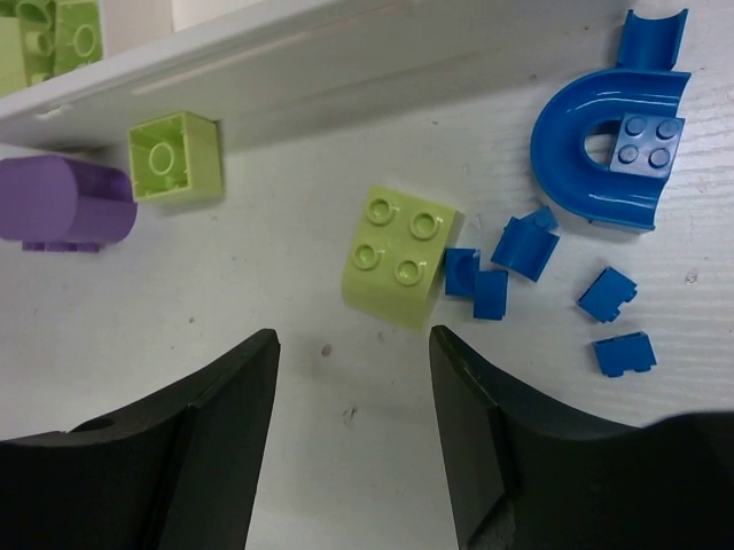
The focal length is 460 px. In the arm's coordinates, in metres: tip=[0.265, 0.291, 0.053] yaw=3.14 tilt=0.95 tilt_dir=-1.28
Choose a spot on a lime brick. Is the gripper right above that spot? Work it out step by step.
Lime brick: at (391, 281)
Spot straight below the gripper: (384, 329)
Offset right in the picture: about 0.010 m
Offset up in the picture: about 0.019 m
Picture right, in the arm's axes = (cos(yaw), sin(yaw)) = (cos(3.14), sin(3.14)) = (-1.000, 0.002)
Picture up, in the arm's axes = (-sin(yaw), cos(yaw)) = (-0.002, -1.000)
Move = offset right * picture right + offset up * picture up = 0.010 * (-1.000, 0.002) + 0.019 * (-0.002, -1.000) = (-0.010, -0.019) m
New position = tip + move = (0.265, 0.291) + (-0.010, -0.019) = (0.255, 0.272) m
Length of the move = sqrt((-0.010)^2 + (-0.019)^2) = 0.021 m
Lined up (within 0.02 m)? 0.021 >= 0.02, so no
